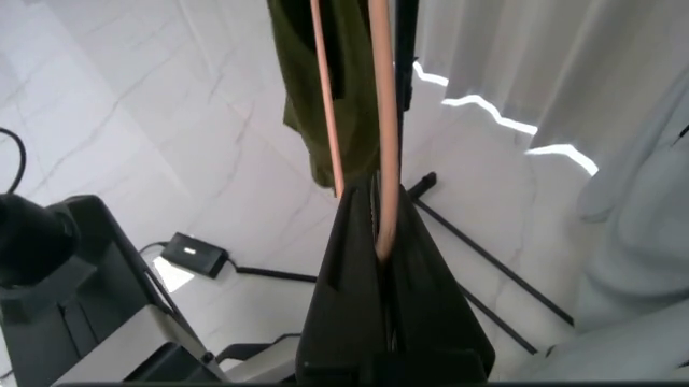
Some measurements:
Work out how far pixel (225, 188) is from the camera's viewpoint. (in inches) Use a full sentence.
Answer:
From where the picture was taken, pixel (225, 188) is about 51.7in away.
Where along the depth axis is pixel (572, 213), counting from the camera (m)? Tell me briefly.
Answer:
Pixel (572, 213) lies at roughly 1.126m from the camera.
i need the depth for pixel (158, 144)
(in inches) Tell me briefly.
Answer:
From the lens, pixel (158, 144) is about 58.7in away.
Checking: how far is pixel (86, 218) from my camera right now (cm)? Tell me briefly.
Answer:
Pixel (86, 218) has a depth from the camera of 41.9cm.
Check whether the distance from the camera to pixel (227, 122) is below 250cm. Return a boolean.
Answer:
True
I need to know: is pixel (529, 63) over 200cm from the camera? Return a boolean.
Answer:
False
